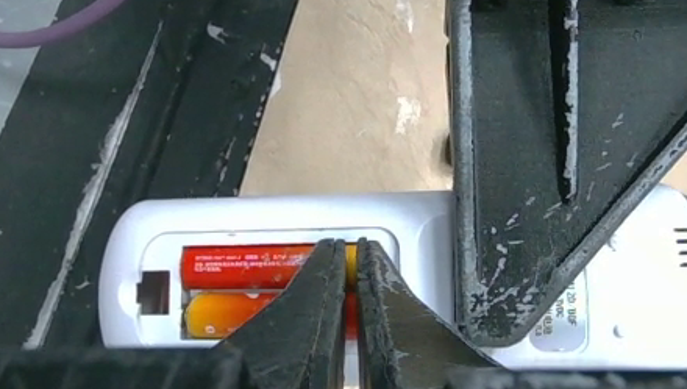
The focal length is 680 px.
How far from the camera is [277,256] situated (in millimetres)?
151

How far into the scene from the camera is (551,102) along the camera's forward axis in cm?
14.0

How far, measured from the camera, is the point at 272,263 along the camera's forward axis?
0.492ft

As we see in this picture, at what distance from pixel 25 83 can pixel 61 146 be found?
34mm

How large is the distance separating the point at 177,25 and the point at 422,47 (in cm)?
12.8

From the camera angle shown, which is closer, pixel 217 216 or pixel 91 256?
pixel 217 216

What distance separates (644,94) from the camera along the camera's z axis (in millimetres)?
138

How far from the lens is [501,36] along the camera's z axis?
0.142 meters

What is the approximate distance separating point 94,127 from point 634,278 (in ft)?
0.815

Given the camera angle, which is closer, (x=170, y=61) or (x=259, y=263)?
(x=259, y=263)

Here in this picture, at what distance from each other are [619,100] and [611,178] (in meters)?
0.016

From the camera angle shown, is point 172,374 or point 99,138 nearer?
point 172,374

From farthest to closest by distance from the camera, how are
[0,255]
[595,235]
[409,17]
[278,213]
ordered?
[409,17]
[0,255]
[278,213]
[595,235]

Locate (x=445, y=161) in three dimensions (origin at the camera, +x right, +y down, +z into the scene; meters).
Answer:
(0.052, -0.017, 0.348)

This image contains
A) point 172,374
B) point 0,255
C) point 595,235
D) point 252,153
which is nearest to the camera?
point 172,374

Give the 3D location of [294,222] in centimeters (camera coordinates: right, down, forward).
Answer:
(-1.1, 0.6, 15.6)

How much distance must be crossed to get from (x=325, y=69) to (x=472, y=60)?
20.8 centimetres

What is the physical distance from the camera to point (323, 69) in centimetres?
34.5

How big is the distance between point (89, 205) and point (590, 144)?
0.234 meters

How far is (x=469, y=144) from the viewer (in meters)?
0.140

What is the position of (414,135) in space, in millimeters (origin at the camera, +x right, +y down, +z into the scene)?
(36, -31, 347)

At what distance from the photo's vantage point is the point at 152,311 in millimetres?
153

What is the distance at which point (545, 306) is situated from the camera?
139 millimetres
